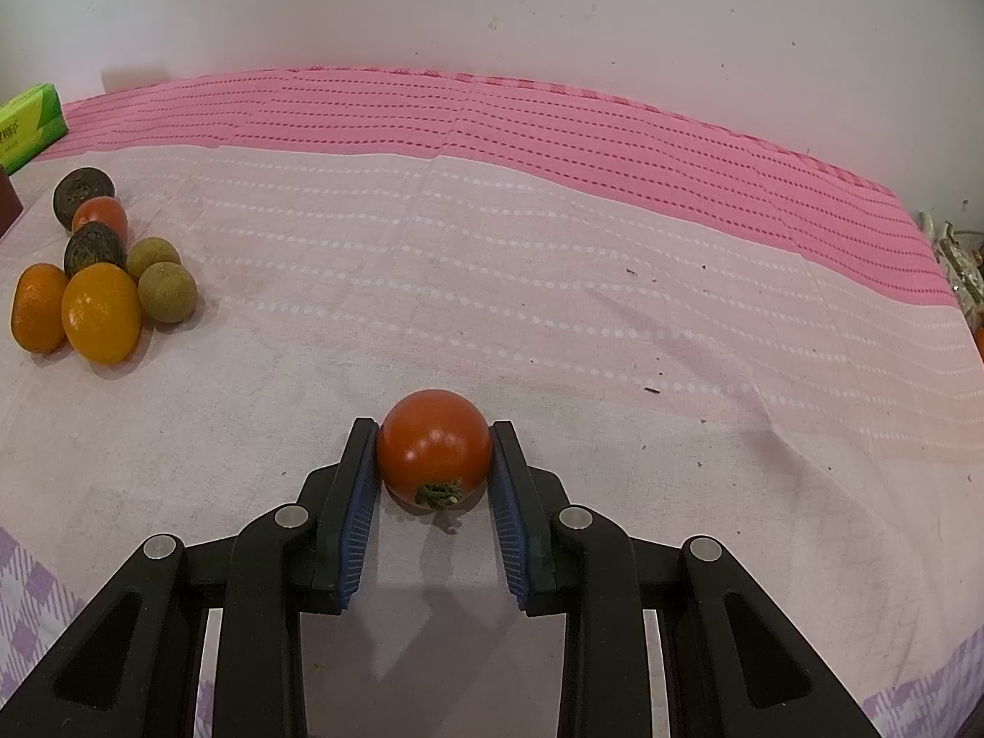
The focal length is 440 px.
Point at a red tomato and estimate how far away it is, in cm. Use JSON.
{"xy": [434, 443], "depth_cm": 10.2}
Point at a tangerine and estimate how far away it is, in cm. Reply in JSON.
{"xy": [99, 304], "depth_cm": 12.8}
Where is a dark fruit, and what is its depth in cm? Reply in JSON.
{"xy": [95, 243], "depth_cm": 15.1}
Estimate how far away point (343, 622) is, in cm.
9.4
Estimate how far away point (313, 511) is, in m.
0.082
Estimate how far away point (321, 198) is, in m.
0.210
